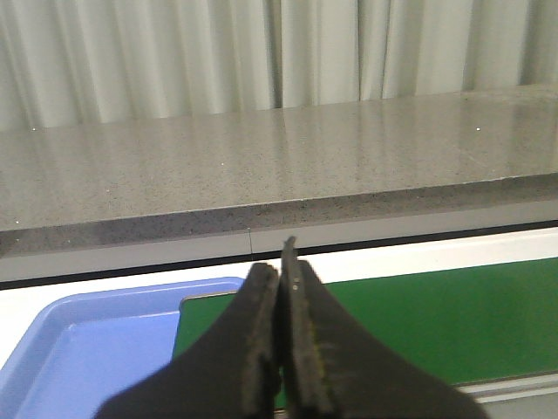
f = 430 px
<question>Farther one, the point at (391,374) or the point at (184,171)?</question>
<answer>The point at (184,171)</answer>
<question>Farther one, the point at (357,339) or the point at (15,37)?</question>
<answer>The point at (15,37)</answer>
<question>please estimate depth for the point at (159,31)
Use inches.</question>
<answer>45.4 inches</answer>
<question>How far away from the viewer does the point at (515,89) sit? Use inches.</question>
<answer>47.5 inches</answer>
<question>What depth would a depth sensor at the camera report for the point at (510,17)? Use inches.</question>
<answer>48.6 inches</answer>
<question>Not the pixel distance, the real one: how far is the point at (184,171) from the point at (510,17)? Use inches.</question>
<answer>41.6 inches</answer>
